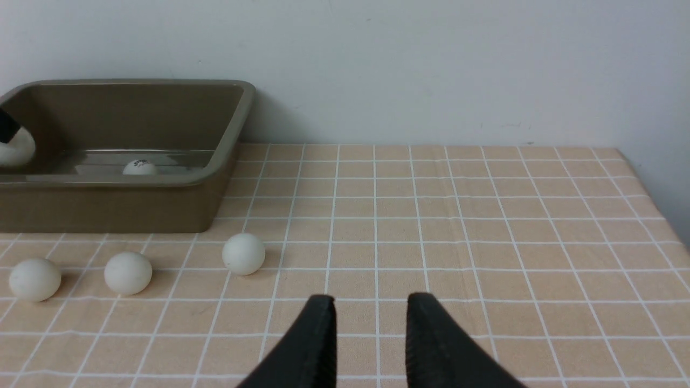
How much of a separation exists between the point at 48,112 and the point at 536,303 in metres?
0.629

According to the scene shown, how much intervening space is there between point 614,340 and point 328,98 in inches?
16.86

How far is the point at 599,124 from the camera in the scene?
2.125ft

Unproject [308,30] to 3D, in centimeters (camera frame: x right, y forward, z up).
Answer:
(-5.8, 59.2, 20.8)

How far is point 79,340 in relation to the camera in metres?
0.423

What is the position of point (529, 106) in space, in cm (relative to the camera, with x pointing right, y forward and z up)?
(22.5, 63.8, 12.5)

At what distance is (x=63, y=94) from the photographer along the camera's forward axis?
2.048 ft

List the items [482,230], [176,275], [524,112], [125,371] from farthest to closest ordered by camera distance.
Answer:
[524,112] → [482,230] → [176,275] → [125,371]

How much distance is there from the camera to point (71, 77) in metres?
0.649

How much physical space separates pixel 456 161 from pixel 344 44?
207 mm

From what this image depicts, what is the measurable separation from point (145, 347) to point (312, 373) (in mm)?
389

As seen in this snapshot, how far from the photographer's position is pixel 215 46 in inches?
24.10

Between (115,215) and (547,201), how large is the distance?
1.556 ft

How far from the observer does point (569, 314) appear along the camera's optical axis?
0.440 metres

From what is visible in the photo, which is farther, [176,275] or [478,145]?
[478,145]

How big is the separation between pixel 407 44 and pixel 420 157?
0.477 feet

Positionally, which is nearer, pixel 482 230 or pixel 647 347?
pixel 647 347

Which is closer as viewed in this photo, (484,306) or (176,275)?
(484,306)

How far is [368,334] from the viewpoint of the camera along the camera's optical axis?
42.4 centimetres

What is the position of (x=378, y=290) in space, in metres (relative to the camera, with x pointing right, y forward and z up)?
(0.021, 0.465, -0.084)

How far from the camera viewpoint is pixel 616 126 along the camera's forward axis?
2.124 ft

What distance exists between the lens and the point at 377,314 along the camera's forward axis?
0.442m

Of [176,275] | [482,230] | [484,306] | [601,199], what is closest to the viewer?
[484,306]
